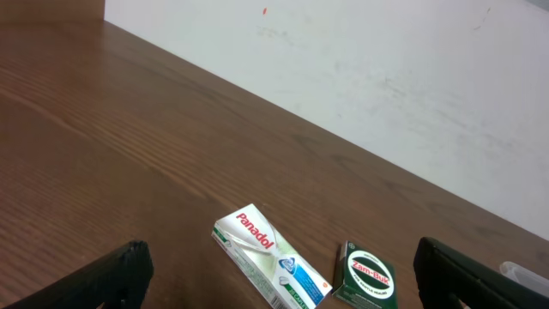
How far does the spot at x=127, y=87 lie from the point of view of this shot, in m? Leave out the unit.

0.457

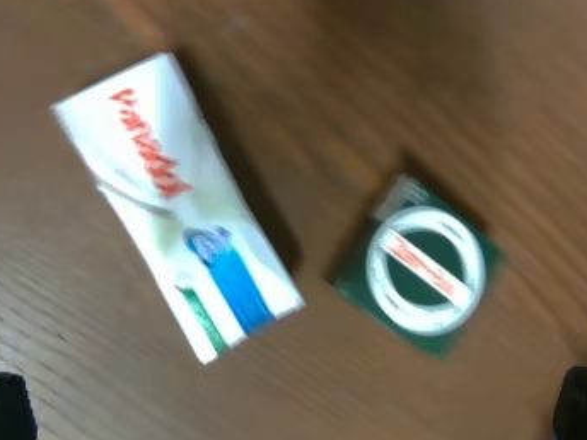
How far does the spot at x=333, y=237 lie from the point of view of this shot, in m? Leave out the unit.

0.273

